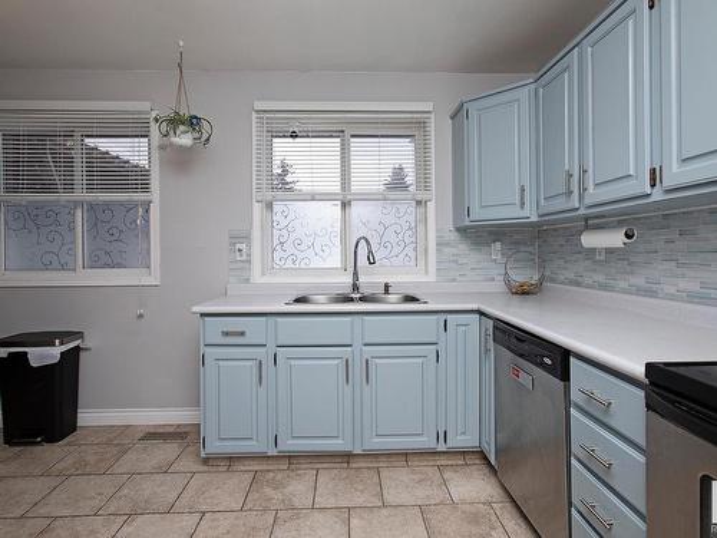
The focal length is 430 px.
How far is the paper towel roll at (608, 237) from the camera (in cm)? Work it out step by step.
Opposite edges: (580, 239), (637, 236)
Real span ≈ 26.4 cm
Span in pixels = √((637 − 580)² + (239 − 236)²) = 57 px
Distance from the camera = focal length × real span ÷ span in pixels = 430 × 26.4 ÷ 57 = 199.2 cm
